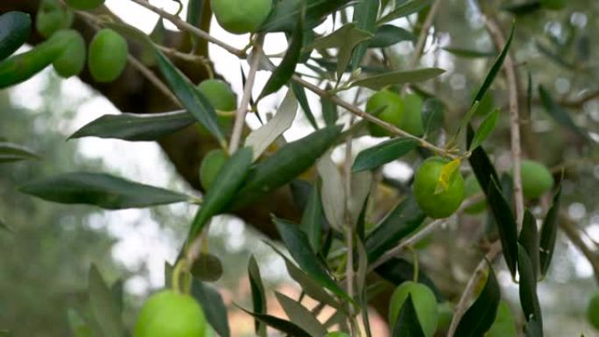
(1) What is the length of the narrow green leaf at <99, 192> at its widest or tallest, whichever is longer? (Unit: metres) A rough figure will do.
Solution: 0.06 m.
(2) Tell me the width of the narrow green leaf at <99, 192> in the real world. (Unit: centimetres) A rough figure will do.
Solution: 1 cm.
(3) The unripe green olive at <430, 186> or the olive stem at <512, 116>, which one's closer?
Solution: The unripe green olive.
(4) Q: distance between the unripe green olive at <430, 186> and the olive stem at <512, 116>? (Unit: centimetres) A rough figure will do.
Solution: 15 cm.
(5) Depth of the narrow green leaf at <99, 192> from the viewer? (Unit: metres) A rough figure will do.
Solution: 0.46 m.
